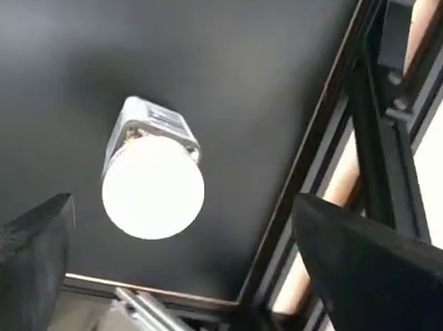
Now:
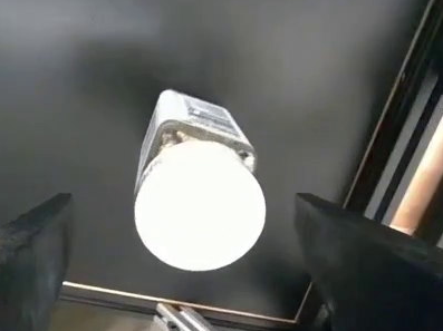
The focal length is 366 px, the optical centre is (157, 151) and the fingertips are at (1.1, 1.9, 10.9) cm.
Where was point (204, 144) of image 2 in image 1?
[159, 139]
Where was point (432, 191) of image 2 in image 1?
[350, 190]
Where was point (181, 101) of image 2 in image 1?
[143, 106]
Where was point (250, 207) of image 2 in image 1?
[193, 192]
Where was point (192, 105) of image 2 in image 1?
[152, 109]
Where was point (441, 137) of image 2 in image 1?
[352, 148]
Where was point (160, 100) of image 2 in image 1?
[125, 104]
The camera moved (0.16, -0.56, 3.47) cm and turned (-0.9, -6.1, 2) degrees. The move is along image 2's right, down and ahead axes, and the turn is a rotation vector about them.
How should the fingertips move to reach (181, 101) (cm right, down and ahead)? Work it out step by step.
Same point in image 1: (143, 106)
Lens distortion: small
With the camera's turn undone = (143, 106) rotated by (0.9, 6.1, -2) degrees = (180, 100)
Parallax in x = 180 - 181 = -1 px, too small to triangulate
Depth ~ 18.1 cm
Right of the camera = (x - centre x) * depth / focal length = (181 - 157) * 18.1 / 366 = 1.2 cm
Down from the camera = (y - centre y) * depth / focal length = (101 - 151) * 18.1 / 366 = -2.5 cm
Offset = (right, down, depth) - fingertips = (1.2, -2.5, 18.1) - (1.1, 1.9, 10.9) = (0.1, -4.4, 7.2) cm
Between the fingers? no
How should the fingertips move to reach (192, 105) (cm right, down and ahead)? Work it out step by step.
Same point in image 1: (152, 109)
Lens distortion: small
With the camera's turn undone = (152, 109) rotated by (0.9, 6.1, -2) degrees = (190, 102)
Parallax in y = 102 - 105 = -3 px, too small to triangulate
Depth ~ 18.0 cm
Right of the camera = (x - centre x) * depth / focal length = (192 - 157) * 18.0 / 366 = 1.7 cm
Down from the camera = (y - centre y) * depth / focal length = (105 - 151) * 18.0 / 366 = -2.3 cm
Offset = (right, down, depth) - fingertips = (1.7, -2.3, 18.0) - (1.1, 1.9, 10.9) = (0.6, -4.2, 7.1) cm
Between the fingers? no
